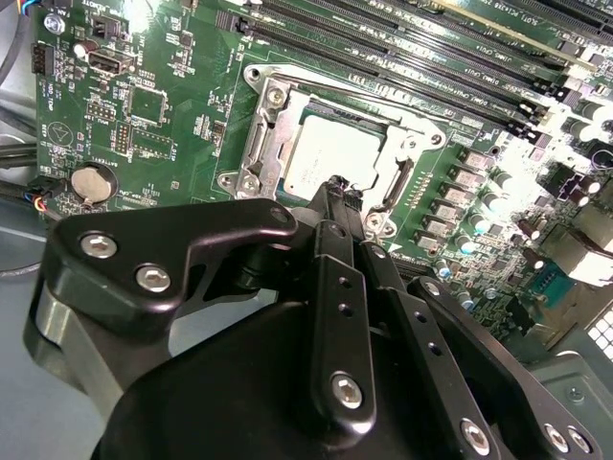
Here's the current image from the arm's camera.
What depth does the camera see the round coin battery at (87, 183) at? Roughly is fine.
~8 inches

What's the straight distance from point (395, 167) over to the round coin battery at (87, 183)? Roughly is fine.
~6 inches

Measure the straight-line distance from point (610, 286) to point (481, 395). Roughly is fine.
~6 inches

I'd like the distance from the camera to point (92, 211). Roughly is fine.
~8 inches

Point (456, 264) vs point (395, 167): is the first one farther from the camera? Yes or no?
Yes

